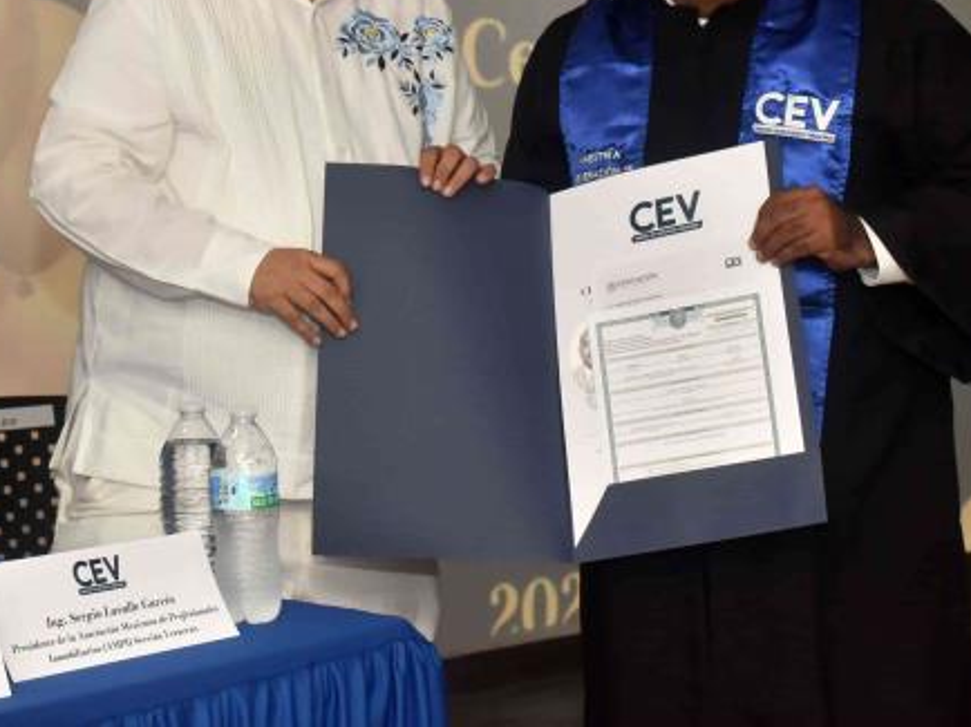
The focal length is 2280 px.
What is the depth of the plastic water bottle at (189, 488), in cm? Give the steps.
Opposite edges: (193, 401), (185, 532)
Real size ~ 15.3 cm
Apparent size = sqrt((193 - 185)**2 + (532 - 401)**2) = 131 px
Distance = focal length * real size / apparent size = 2280 * 15.3 / 131 = 266.3 cm
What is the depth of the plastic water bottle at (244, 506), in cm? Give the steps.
Opposite edges: (243, 412), (251, 625)
Real size ~ 23.2 cm
Apparent size = sqrt((251 - 243)**2 + (625 - 412)**2) = 213 px
Distance = focal length * real size / apparent size = 2280 * 23.2 / 213 = 248.3 cm
